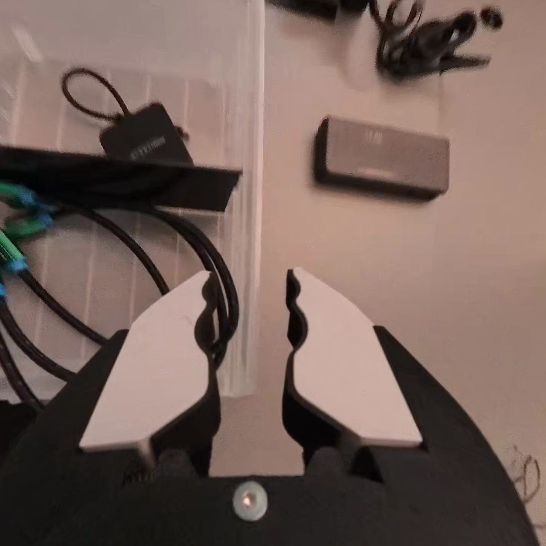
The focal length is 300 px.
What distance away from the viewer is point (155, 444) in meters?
0.060

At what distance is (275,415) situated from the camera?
0.252m

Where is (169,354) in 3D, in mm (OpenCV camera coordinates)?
(-30, 23, 82)

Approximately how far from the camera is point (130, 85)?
0.913 ft

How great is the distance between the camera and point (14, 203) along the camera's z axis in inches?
8.67

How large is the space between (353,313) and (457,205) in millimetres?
306

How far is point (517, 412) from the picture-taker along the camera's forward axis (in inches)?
12.94

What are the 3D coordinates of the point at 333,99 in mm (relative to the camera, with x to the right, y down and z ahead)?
(60, -174, 323)

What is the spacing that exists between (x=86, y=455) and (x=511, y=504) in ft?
0.263

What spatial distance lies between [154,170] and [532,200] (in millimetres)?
412

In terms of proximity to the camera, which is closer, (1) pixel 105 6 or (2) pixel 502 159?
(1) pixel 105 6

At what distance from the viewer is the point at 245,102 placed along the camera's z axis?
0.216m

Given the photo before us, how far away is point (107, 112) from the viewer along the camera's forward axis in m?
0.269

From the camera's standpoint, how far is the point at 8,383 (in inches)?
6.96

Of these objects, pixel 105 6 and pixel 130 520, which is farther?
pixel 105 6

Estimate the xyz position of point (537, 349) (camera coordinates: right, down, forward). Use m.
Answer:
(0.289, 0.087, 0.346)

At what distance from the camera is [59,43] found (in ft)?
0.836

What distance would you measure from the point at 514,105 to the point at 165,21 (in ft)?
1.306

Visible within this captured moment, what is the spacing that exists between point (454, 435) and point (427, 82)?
396 millimetres

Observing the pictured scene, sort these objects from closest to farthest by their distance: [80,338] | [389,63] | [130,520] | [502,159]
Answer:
[130,520]
[80,338]
[389,63]
[502,159]

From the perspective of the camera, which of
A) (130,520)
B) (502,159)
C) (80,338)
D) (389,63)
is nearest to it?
(130,520)

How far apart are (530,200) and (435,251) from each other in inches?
5.86

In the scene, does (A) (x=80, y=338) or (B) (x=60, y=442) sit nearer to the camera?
(B) (x=60, y=442)
